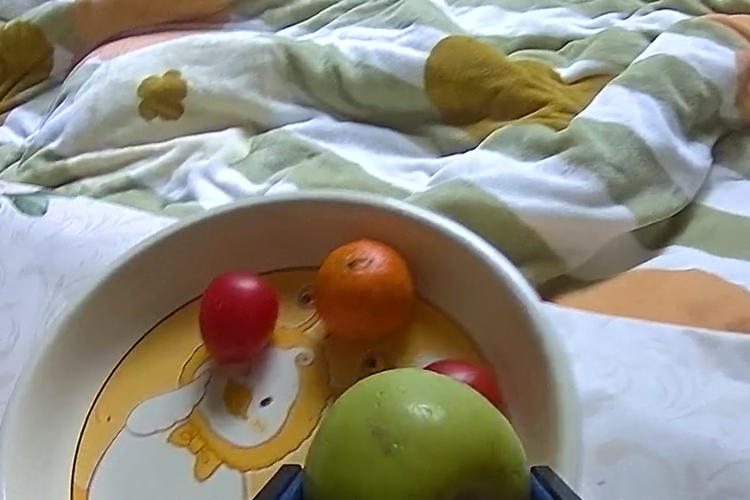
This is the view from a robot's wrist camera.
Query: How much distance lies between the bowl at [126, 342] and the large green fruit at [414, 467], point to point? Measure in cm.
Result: 16.6 cm
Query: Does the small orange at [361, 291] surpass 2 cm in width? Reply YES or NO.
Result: YES
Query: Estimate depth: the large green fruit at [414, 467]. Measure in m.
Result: 0.117 m
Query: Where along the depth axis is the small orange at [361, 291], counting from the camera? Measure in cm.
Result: 21.7 cm
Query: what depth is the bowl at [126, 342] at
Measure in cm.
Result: 23.8 cm
